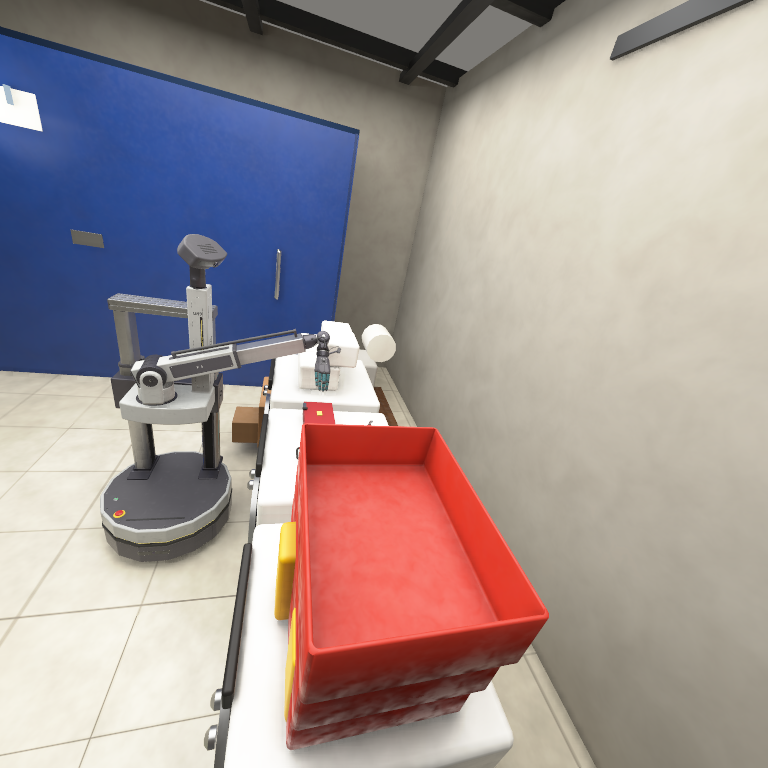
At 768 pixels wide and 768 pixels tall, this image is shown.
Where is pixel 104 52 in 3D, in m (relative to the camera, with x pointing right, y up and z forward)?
(-2.203, 2.613, 2.680)

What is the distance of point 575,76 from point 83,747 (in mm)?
3485

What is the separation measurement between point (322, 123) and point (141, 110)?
1232mm

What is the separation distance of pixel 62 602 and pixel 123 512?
1.326 feet

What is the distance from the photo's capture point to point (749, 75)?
1050mm

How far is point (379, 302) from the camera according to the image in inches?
162.60

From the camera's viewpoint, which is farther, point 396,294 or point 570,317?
point 396,294

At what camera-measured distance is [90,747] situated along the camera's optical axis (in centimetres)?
116.3

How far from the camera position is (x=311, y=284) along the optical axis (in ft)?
10.281

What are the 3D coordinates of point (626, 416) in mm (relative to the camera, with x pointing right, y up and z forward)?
(963, -129, 1350)

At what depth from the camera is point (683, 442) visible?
1.154 metres

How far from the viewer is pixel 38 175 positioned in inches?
93.75

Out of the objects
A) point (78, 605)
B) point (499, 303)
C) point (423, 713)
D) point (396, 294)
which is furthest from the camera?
point (396, 294)

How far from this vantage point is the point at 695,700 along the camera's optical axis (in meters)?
1.073

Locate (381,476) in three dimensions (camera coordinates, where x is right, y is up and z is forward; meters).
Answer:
(-0.007, -0.258, 0.949)

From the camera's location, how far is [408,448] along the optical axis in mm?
985

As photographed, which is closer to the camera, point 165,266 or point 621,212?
point 621,212

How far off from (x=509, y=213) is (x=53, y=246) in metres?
3.342

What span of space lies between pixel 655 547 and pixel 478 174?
2.582 m

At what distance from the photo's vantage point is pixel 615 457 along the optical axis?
138.2 cm

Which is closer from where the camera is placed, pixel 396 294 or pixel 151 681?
pixel 151 681

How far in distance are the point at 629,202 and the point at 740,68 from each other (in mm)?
426

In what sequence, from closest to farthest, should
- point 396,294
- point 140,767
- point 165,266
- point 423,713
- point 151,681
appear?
point 423,713
point 140,767
point 151,681
point 165,266
point 396,294
